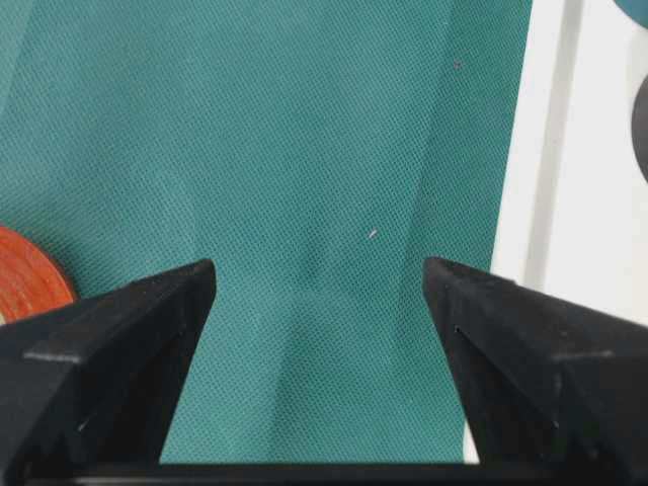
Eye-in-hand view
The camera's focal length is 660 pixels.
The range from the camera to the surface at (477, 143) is 24.4 cm.
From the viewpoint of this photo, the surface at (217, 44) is 22.4 cm away.
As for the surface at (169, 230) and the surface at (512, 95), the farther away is the surface at (512, 95).
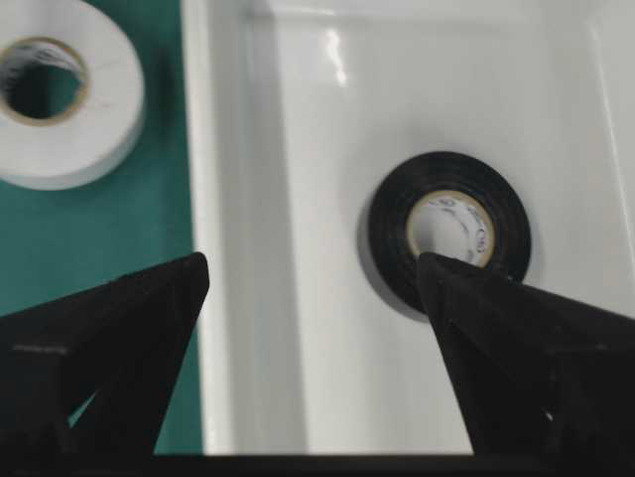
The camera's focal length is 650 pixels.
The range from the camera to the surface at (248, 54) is 28.5 cm.
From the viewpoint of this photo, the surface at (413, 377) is 27.1 cm away.
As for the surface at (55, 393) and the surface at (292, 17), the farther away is the surface at (292, 17).
